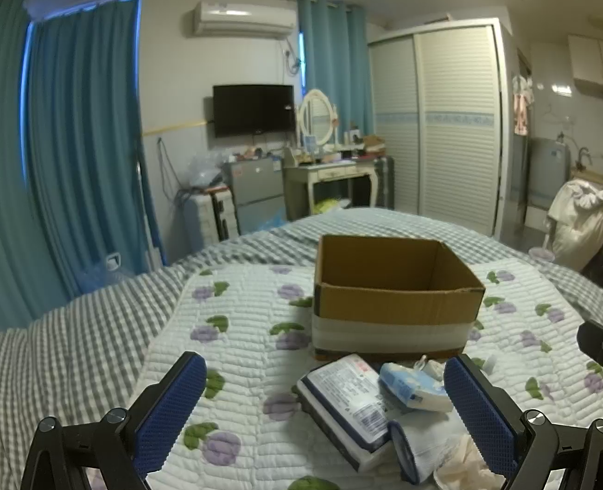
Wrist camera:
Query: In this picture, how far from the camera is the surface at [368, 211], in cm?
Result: Maybe 91.4 cm.
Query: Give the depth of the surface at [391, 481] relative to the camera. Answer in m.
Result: About 0.189 m.
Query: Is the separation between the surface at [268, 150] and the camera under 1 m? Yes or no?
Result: no
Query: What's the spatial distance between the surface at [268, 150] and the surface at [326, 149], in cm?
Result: Looks like 52.5 cm.
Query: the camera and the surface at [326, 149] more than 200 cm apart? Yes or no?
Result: yes
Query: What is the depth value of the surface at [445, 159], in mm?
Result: It's roughly 2275 mm from the lens.
